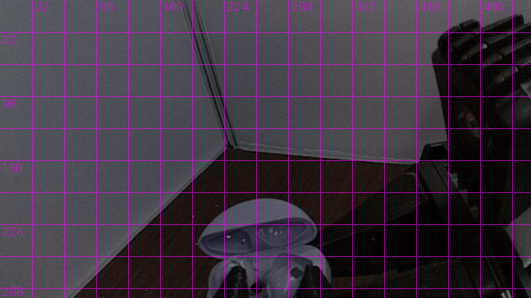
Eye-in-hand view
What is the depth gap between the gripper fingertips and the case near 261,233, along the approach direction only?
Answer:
1.6 cm
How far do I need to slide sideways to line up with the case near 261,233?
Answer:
left by 0.6 cm
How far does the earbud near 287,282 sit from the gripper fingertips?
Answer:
0.7 cm
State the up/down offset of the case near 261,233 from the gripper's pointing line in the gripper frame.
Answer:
up by 0.7 cm
